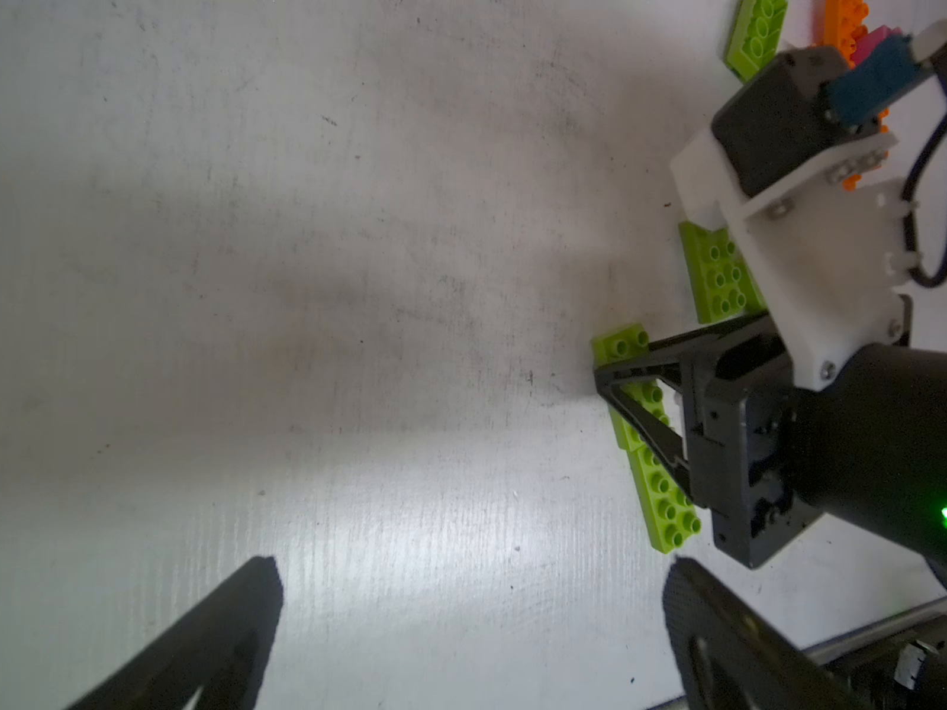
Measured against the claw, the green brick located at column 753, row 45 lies right.
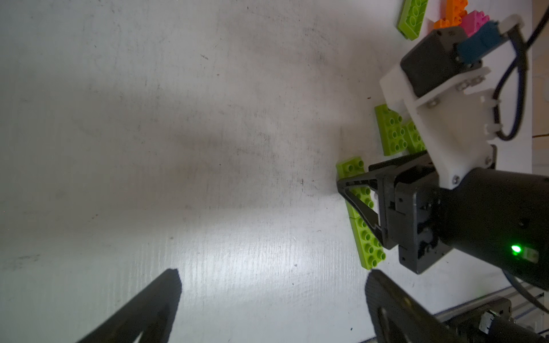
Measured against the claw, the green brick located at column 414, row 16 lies right.
